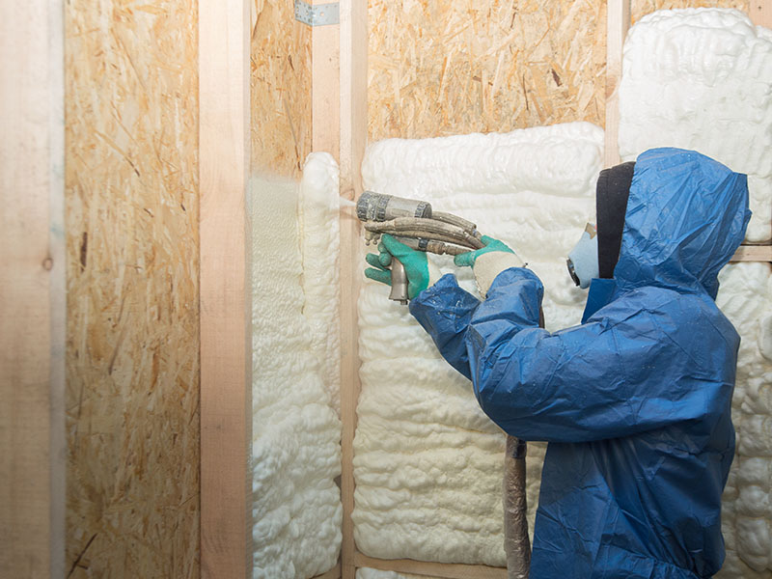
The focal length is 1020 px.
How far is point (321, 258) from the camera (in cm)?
237.7
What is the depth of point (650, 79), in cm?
215.7
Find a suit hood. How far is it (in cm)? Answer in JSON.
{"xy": [681, 222], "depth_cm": 185.9}
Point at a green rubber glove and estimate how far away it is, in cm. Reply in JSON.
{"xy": [408, 260], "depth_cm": 224.5}
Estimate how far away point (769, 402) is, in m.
2.13
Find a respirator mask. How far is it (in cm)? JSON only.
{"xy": [584, 258], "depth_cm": 204.7}
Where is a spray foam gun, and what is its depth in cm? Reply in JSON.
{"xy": [414, 231], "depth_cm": 220.2}
